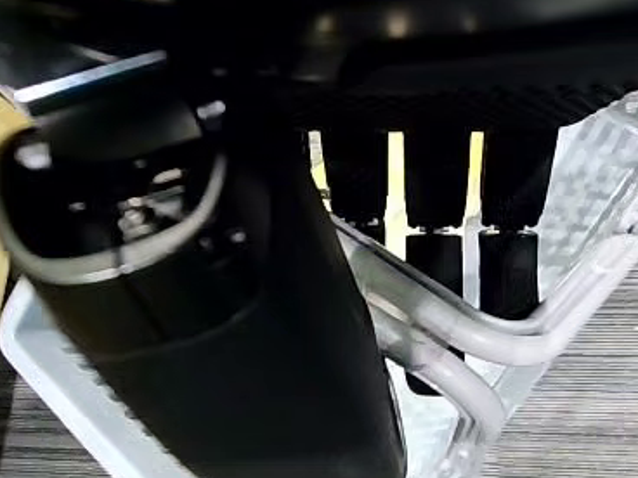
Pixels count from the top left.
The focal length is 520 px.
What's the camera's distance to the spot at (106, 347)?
2.8 in
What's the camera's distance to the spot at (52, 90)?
2.7 in
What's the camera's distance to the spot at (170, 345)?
2.8 in
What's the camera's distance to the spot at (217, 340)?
2.8 in
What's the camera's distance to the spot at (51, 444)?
27.3 in
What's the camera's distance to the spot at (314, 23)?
2.2 in
